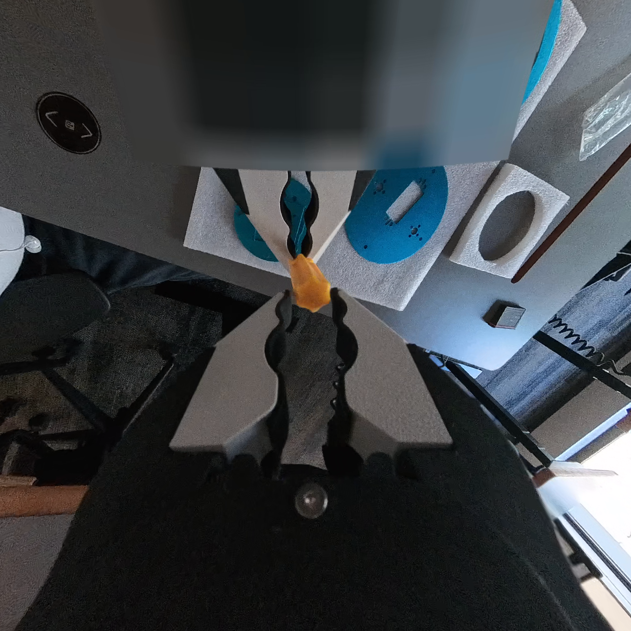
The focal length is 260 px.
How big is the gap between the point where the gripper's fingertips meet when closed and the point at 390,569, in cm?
12.4

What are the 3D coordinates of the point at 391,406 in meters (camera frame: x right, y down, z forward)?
(0.021, 0.025, 0.073)

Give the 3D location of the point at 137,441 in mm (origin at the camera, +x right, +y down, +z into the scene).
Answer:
(-43, 31, 64)

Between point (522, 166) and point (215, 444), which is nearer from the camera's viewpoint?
point (215, 444)

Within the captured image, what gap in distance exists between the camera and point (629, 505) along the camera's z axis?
2.218 meters

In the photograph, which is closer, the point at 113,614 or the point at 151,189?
the point at 113,614

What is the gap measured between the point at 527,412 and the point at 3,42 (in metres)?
3.362

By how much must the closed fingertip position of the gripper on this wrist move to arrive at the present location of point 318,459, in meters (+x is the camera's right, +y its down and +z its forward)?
(0.024, 1.046, 1.748)

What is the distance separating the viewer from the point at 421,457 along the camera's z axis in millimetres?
61

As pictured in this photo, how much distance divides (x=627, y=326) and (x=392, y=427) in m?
3.169

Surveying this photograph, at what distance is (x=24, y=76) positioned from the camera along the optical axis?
0.550 feet

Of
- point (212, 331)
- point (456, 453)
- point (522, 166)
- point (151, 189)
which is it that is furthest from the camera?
point (212, 331)

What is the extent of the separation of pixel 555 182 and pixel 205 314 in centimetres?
105.8

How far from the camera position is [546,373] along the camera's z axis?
2164 mm

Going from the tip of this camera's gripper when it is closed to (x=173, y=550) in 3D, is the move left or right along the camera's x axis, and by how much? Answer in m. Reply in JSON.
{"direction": "left", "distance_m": 0.022}

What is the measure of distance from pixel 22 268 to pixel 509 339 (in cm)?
74.4

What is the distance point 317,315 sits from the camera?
4.017 ft

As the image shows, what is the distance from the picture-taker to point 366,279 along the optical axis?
324 mm

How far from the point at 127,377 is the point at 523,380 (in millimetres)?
2666

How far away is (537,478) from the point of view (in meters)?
0.946

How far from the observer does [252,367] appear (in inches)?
3.36

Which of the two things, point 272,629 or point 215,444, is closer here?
point 272,629

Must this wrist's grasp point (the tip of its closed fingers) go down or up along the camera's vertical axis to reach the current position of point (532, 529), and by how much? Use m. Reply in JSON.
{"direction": "down", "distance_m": 0.053}

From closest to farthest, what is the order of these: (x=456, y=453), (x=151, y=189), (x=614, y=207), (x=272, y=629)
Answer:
1. (x=272, y=629)
2. (x=456, y=453)
3. (x=151, y=189)
4. (x=614, y=207)

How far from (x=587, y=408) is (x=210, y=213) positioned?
3.355m

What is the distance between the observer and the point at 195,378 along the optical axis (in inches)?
3.22

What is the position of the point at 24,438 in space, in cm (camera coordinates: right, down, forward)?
(-79.2, 33.4, 71.9)
